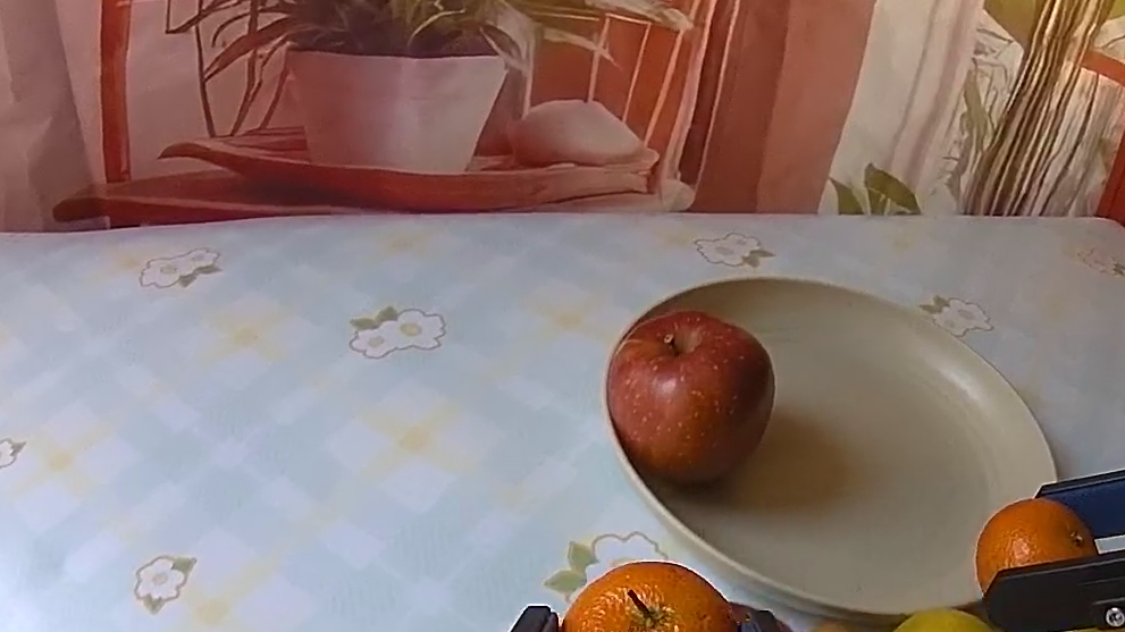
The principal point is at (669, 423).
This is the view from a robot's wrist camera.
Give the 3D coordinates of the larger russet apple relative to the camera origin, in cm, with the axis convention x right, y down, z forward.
1.6, -1.2, 29.4

